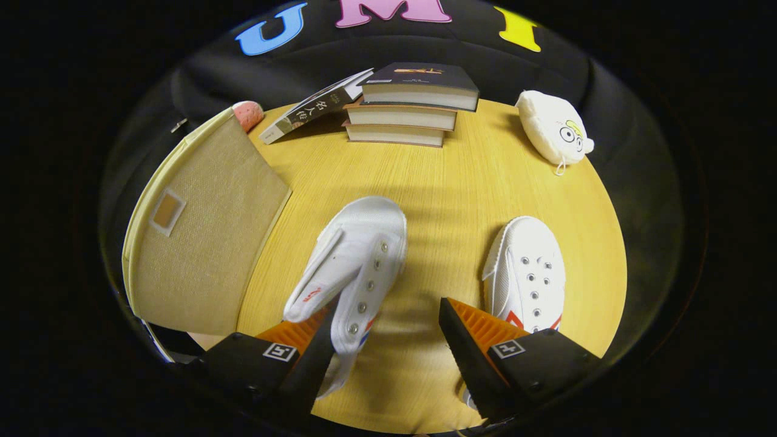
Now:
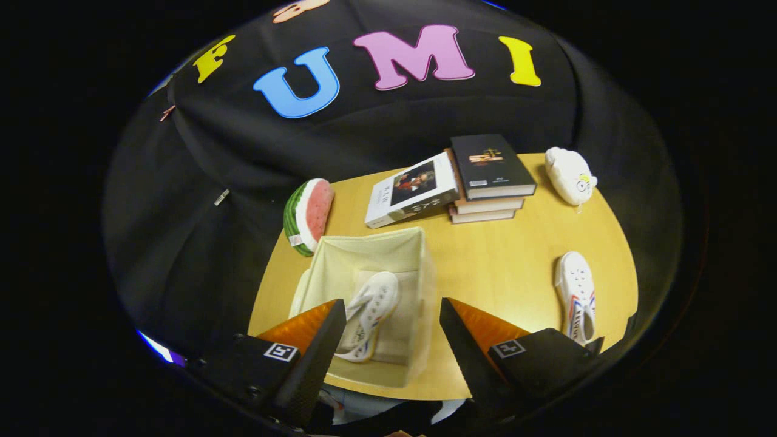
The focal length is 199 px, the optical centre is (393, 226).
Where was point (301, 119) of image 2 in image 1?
[261, 55]
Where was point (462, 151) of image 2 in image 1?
[393, 67]
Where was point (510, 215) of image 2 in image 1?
[438, 142]
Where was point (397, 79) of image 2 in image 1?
[360, 18]
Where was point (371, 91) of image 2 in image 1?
[332, 29]
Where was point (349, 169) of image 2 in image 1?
[291, 98]
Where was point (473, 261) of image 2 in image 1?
[345, 191]
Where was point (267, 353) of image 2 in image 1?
on the gripper
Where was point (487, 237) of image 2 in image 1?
[386, 163]
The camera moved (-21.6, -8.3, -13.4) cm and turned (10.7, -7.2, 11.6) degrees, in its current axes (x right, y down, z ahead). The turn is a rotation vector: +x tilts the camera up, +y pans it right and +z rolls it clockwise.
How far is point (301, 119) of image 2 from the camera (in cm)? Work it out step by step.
Match in image 1: (261, 55)
Lens distortion: too large to triangulate
Depth by eye ~ 59.2 cm
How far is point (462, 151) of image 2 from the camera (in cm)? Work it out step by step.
Match in image 1: (393, 67)
Lens distortion: too large to triangulate
Depth by eye ~ 49.2 cm
